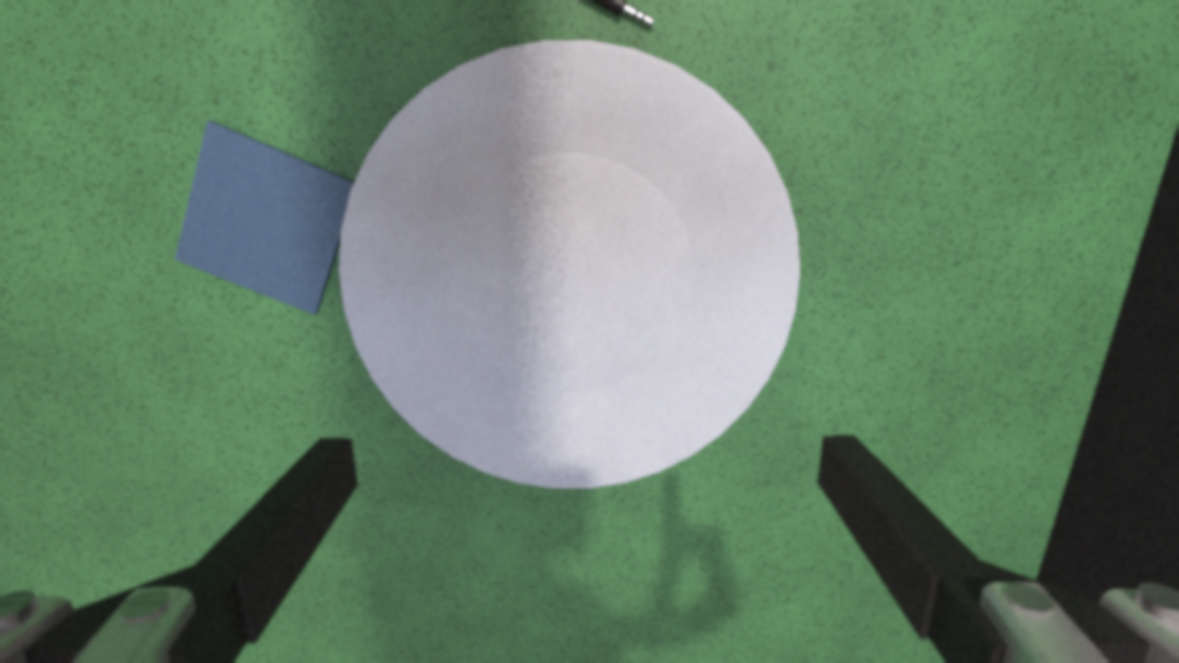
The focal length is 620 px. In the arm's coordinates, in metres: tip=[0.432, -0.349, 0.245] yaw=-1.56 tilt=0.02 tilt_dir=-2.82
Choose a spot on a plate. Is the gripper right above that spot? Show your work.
Plate: at (570, 264)
Going straight down, the gripper lands at: (585, 252)
Gap right in the picture ≈ -0.008 m
Gap up in the picture ≈ -0.006 m
Picture right, in the arm's axes = (cos(yaw), sin(yaw)) = (cos(-1.56), sin(-1.56)) = (0.011, -1.000)
Picture up, in the arm's axes = (-sin(yaw), cos(yaw)) = (1.000, 0.011)
Move = gap right × picture right + gap up × picture up = -0.008 × (0.011, -1.000) + (-0.006) × (1.000, 0.011) = (-0.006, 0.008) m
Goal = tip + move = (0.432, -0.349) + (-0.006, 0.008) = (0.426, -0.341) m
Length of the move = √((-0.006)² + 0.008²) = 0.010 m
Lined up (within 0.02 m)? 0.010 < 0.02, so yes
